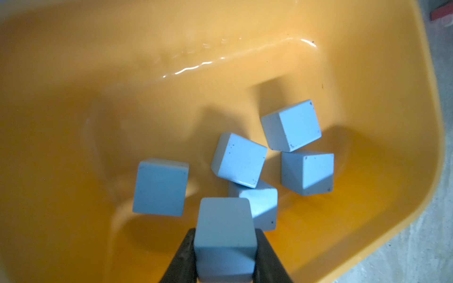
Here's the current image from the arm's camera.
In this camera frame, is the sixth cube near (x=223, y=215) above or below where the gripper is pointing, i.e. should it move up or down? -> Up
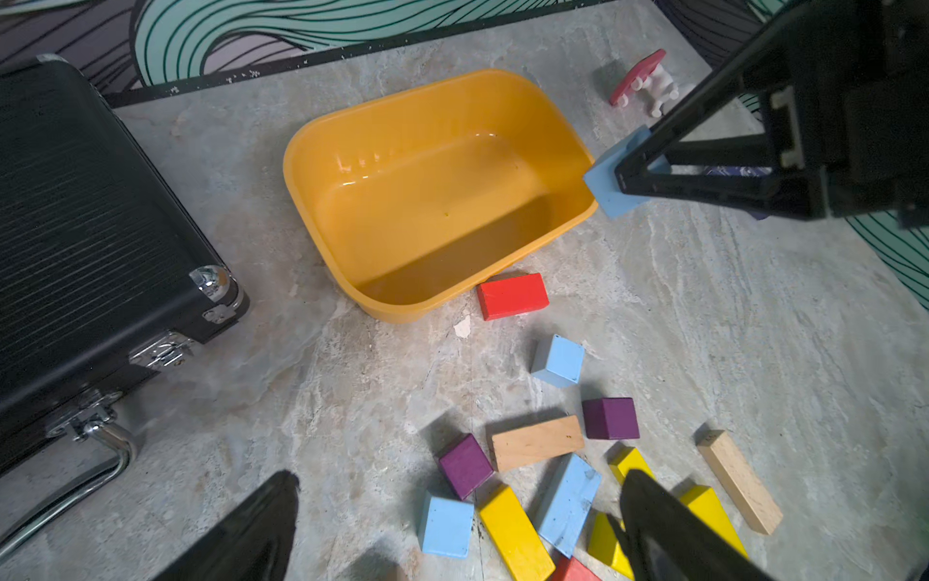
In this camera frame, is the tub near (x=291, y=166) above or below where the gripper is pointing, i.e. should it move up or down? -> Up
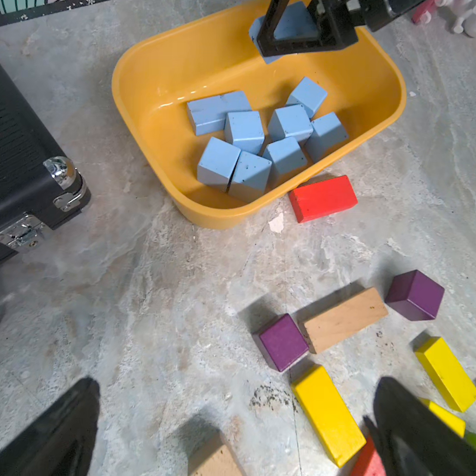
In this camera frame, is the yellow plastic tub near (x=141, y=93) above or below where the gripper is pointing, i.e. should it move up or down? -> Up
